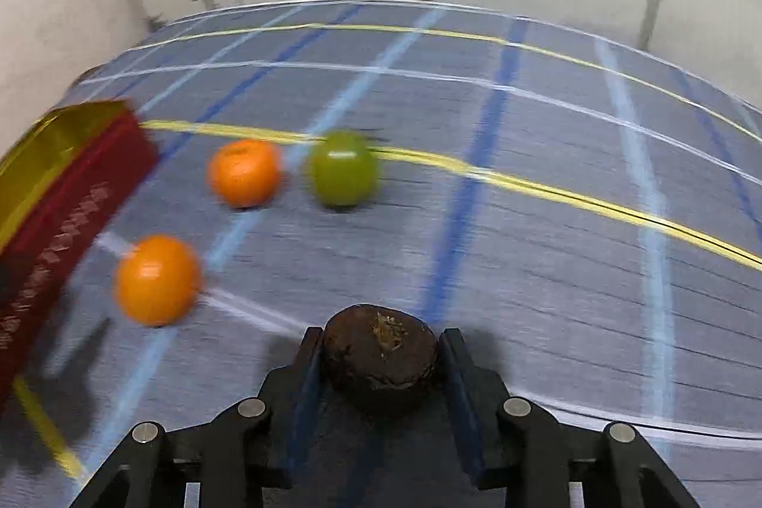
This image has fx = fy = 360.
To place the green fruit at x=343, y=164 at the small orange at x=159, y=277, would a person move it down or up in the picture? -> down
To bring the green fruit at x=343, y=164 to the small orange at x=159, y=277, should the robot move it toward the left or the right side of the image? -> left
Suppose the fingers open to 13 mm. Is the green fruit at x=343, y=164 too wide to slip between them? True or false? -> True
